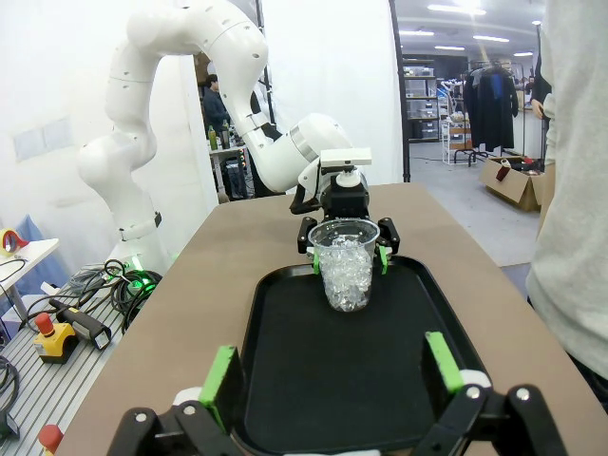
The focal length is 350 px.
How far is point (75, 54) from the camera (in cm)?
159.1
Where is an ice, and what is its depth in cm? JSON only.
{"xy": [345, 265], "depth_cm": 40.5}
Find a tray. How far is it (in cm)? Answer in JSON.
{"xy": [334, 380], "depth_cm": 33.6}
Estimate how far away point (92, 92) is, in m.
1.691
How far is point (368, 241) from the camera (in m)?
0.417
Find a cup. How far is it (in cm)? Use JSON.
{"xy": [343, 241], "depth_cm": 42.9}
